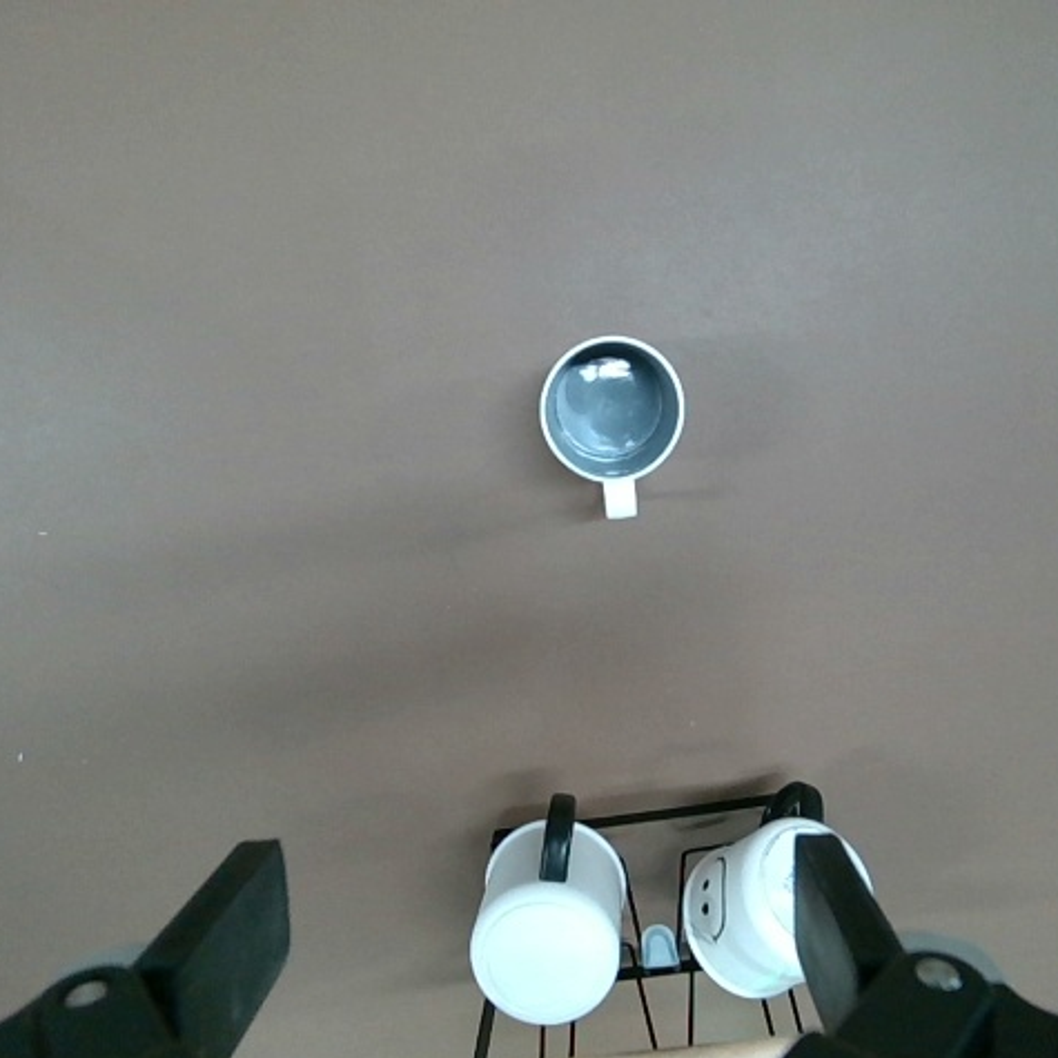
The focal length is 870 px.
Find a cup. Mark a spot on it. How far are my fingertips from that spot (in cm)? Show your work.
Where the fingertips would meet: pixel (541, 851), depth ≈ 16.4 cm
Cup: pixel (544, 945), depth ≈ 49.4 cm
Forward = object depth − fingertip depth = 49.4 − 16.4 = 33.0 cm
Right of the fingertips ≈ -2.0 cm
Down from the fingertips ≈ 17.5 cm
Distance = √(forward² + right² + down²) = √(33.0² + (-2.0)² + 17.5²) = 37.4 cm
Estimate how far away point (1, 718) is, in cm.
62.1
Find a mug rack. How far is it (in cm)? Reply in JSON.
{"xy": [749, 802], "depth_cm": 63.2}
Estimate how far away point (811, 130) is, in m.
0.539
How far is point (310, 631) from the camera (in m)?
0.608
